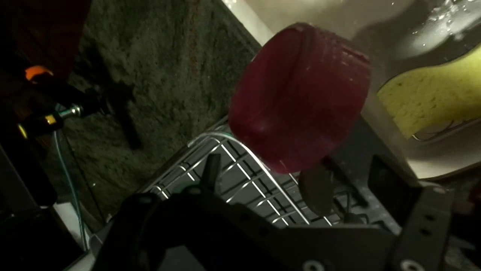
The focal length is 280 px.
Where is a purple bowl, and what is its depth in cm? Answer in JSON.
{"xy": [300, 98], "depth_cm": 16.5}
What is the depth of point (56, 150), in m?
0.68
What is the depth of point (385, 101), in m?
0.33
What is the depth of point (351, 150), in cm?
29.7
